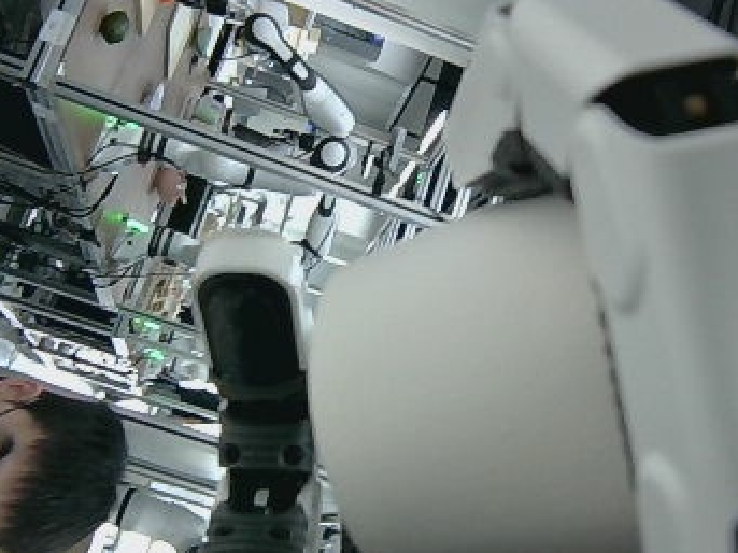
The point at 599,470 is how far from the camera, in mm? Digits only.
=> 92
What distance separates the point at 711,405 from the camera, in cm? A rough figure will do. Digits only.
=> 7
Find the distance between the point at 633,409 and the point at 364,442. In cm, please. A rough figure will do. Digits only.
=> 4
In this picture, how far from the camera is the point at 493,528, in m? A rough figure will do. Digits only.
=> 0.10
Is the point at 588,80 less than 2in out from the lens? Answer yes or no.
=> no
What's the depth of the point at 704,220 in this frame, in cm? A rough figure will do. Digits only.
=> 7
